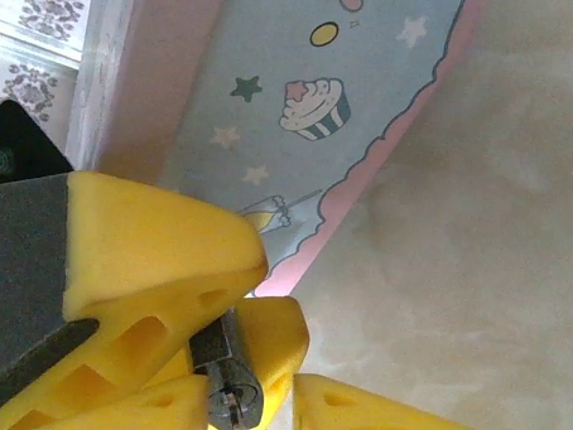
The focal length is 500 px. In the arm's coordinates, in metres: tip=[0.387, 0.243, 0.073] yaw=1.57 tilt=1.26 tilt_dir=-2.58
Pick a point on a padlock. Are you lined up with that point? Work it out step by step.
Padlock: pixel (225, 373)
Where the gripper would land if it went straight down: (249, 399)
Error right in the picture ≈ -0.003 m
Error up in the picture ≈ 0.005 m
Picture right, in the arm's axes = (cos(yaw), sin(yaw)) = (cos(1.57), sin(1.57)) = (0.001, 1.000)
Picture up, in the arm's axes = (-sin(yaw), cos(yaw)) = (-1.000, 0.001)
Move = error right × picture right + error up × picture up = -0.003 × (0.001, 1.000) + 0.005 × (-1.000, 0.001) = (-0.005, -0.003) m
New position = tip + move = (0.387, 0.243) + (-0.005, -0.003) = (0.382, 0.240) m
Length of the move = √((-0.005)² + (-0.003)²) = 0.006 m
Lined up (within 0.02 m)? 0.006 < 0.02, so yes
